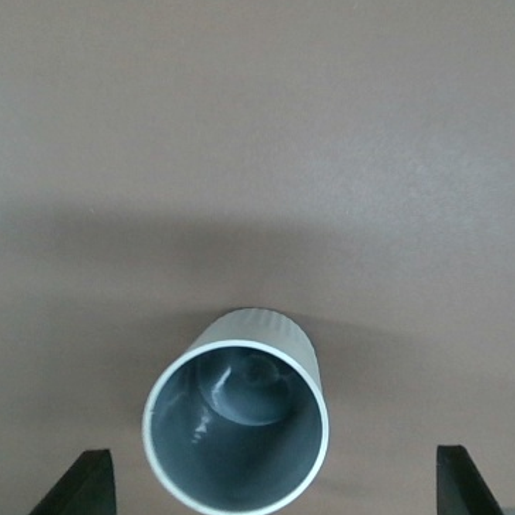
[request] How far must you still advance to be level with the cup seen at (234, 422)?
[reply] 164 millimetres
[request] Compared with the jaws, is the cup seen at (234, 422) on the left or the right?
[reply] left
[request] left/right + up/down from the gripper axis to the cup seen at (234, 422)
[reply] 35 millimetres to the left; 59 millimetres down
